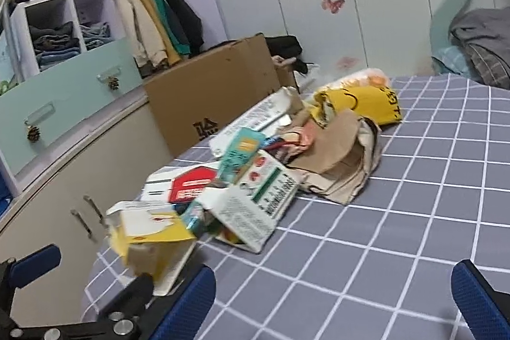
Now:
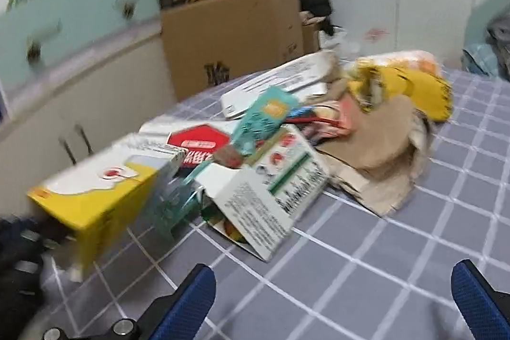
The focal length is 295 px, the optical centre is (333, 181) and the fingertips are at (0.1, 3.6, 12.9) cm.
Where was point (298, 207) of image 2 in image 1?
[277, 210]
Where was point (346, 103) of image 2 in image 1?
[310, 126]
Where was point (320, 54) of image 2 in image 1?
[281, 91]
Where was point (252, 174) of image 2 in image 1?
[237, 189]
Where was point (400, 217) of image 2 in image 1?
[359, 201]
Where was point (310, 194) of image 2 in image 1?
[285, 199]
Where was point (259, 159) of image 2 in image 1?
[241, 178]
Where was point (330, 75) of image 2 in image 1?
[292, 108]
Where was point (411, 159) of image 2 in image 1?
[362, 157]
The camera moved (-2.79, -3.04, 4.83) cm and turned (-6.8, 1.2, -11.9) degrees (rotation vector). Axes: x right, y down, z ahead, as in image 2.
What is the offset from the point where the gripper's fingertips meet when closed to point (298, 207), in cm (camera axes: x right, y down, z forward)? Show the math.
Same point in image 1: (277, 210)
Lens distortion: small
Without the rotation = (277, 210) rotated by (6.8, -1.2, 11.9) degrees = (270, 162)
Shift in y = 162 − 207 = -45 px
Pixels from centre = 162 − 181 = -19 px
Depth = (focal length × move down − pixels from centre × move ahead) ÷ shift = (295 × (-3.04) − (-19) × 4.83) ÷ (-45) = (-896.8 − (-91.77)) ÷ (-45) = -805.03 ÷ (-45) = 17.9 cm
Right of the camera = (x − centre x) × depth ÷ focal length = (298 − 333) × 17.9 ÷ 295 = -2.1 cm
Down from the camera = (y − centre y) × depth ÷ focal length = (207 − 181) × 17.9 ÷ 295 = 1.6 cm
From the fingertips = (right, down, depth) − fingertips = (-2.1, 1.6, 17.9) − (0.1, 3.6, 12.9) = (-2.2, -2.0, 5.0) cm
Would closing now pinch that exact spot? no
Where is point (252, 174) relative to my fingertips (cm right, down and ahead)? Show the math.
Same point in image 1: (237, 189)
Lens distortion: small
Without the rotation = (237, 189) rotated by (6.8, -1.2, 11.9) degrees = (233, 133)
Shift in y = 133 − 174 = -41 px
Pixels from centre = 133 − 181 = -48 px
Depth = (focal length × move down − pixels from centre × move ahead) ÷ shift = (295 × (-3.04) − (-48) × 4.83) ÷ (-41) = (-896.8 − (-231.84)) ÷ (-41) = -664.96 ÷ (-41) = 16.2 cm
Right of the camera = (x − centre x) × depth ÷ focal length = (252 − 333) × 16.2 ÷ 295 = -4.4 cm
Down from the camera = (y − centre y) × depth ÷ focal length = (174 − 181) × 16.2 ÷ 295 = -0.4 cm
From the fingertips = (right, down, depth) − fingertips = (-4.4, -0.4, 16.2) − (0.1, 3.6, 12.9) = (-4.5, -4.0, 3.3) cm
Would closing now pinch that exact spot? no
